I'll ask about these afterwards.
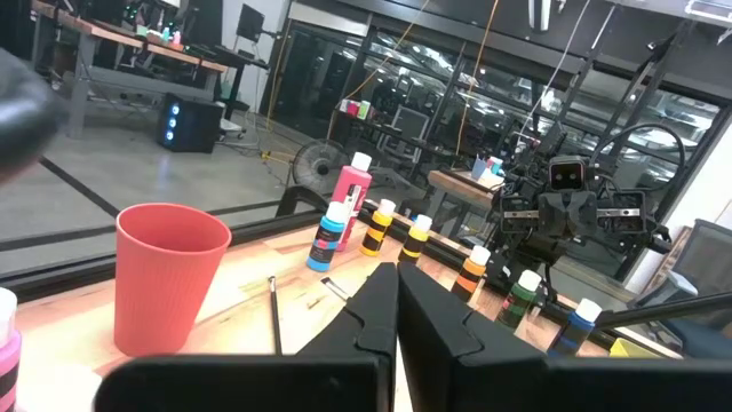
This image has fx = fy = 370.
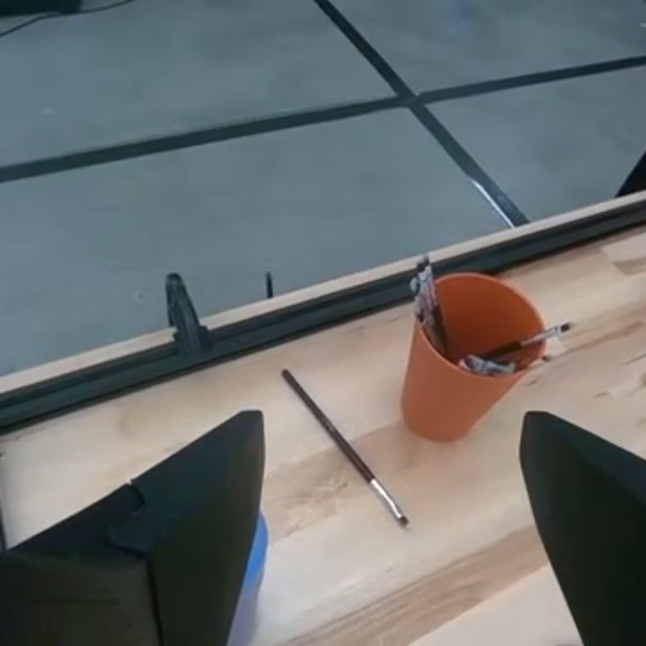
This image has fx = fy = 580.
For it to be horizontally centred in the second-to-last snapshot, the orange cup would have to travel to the right.
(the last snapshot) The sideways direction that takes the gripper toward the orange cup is right.
